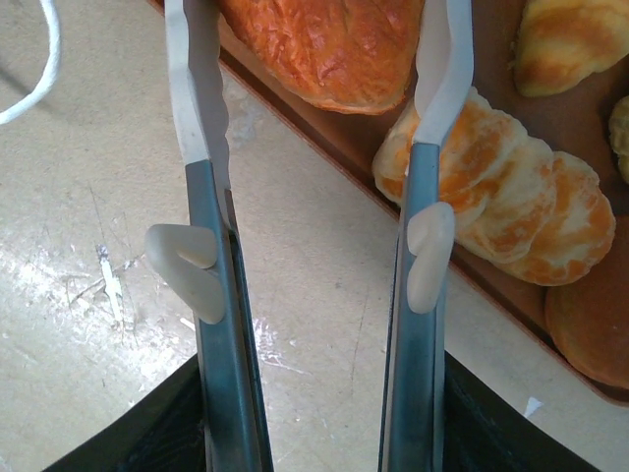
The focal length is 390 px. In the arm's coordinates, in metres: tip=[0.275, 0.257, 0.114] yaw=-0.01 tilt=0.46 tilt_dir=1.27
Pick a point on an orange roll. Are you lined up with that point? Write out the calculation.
Orange roll: at (324, 44)
Going straight down, the gripper lands at: (293, 287)
Offset right in the image: about 0.005 m
Offset up in the image: about 0.087 m
Image right, in the arm's axes = (cos(yaw), sin(yaw)) = (cos(-0.01), sin(-0.01)) = (1.000, -0.010)
Image up, in the arm's axes = (-sin(yaw), cos(yaw)) = (0.010, 1.000)
Move = offset right * image right + offset up * image up = 0.005 * (1.000, -0.010) + 0.087 * (0.010, 1.000) = (0.006, 0.087) m
Goal = tip + move = (0.275, 0.257) + (0.006, 0.087) = (0.281, 0.344) m
Distance to move = sqrt(0.006^2 + 0.087^2) = 0.087 m
Lined up (within 0.02 m)? 0.087 >= 0.02, so no
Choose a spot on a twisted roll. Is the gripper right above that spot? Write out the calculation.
Twisted roll: at (516, 202)
Going straight down, the gripper lands at: (293, 287)
Offset right in the image: about 0.092 m
Offset up in the image: about 0.042 m
Image right, in the arm's axes = (cos(yaw), sin(yaw)) = (cos(-0.01), sin(-0.01)) = (1.000, -0.010)
Image up, in the arm's axes = (-sin(yaw), cos(yaw)) = (0.010, 1.000)
Move = offset right * image right + offset up * image up = 0.092 * (1.000, -0.010) + 0.042 * (0.010, 1.000) = (0.092, 0.041) m
Goal = tip + move = (0.275, 0.257) + (0.092, 0.041) = (0.367, 0.298) m
Distance to move = sqrt(0.092^2 + 0.041^2) = 0.101 m
Lined up (within 0.02 m)? 0.101 >= 0.02, so no
